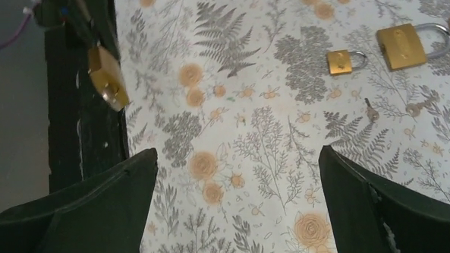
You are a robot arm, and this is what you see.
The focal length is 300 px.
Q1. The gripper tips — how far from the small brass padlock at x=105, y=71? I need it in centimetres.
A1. 8.6 cm

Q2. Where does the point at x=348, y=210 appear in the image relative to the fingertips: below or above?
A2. below

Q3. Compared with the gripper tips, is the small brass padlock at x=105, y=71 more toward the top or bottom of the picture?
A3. top

